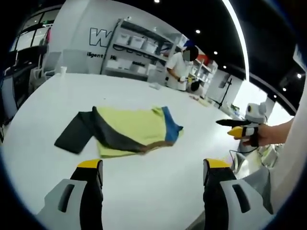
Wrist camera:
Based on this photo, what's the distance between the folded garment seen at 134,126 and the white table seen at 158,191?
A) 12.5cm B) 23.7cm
B
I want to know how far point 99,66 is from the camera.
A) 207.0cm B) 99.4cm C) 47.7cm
A
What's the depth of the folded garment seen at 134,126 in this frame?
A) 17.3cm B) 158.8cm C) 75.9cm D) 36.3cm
D
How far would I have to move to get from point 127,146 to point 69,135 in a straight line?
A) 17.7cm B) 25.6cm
A
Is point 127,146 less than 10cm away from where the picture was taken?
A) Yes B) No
B
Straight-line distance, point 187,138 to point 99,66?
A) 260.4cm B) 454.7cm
A
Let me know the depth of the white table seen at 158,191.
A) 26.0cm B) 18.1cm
B
